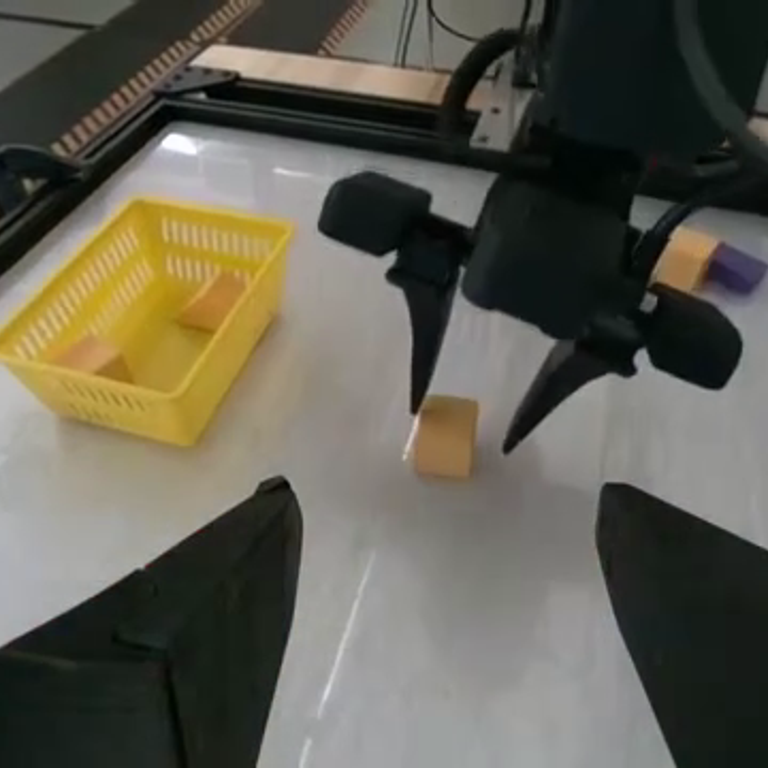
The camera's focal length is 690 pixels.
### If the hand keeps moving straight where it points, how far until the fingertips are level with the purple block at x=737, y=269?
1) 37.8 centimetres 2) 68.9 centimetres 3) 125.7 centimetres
1

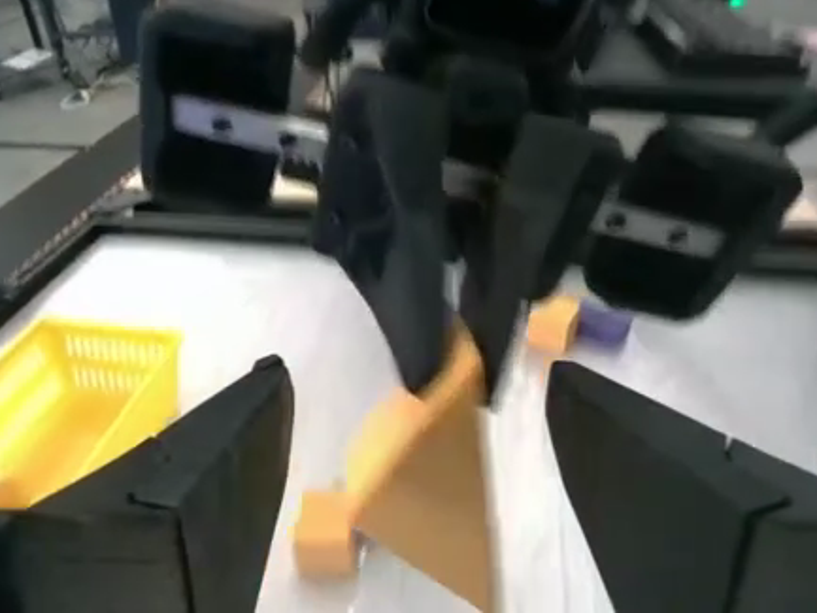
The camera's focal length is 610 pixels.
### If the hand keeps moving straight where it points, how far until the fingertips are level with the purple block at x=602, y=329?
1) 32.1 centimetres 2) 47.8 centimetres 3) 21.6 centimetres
1

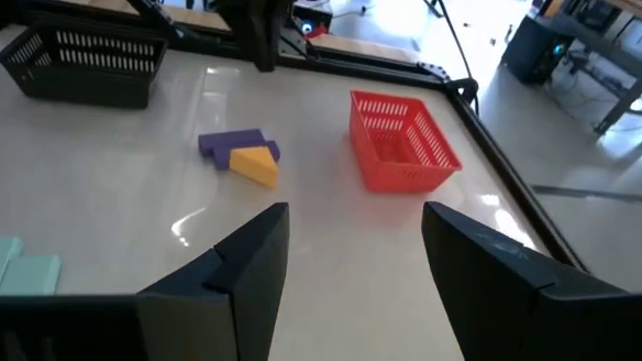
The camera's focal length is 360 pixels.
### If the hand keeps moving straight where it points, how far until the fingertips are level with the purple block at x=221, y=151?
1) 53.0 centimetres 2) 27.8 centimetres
2

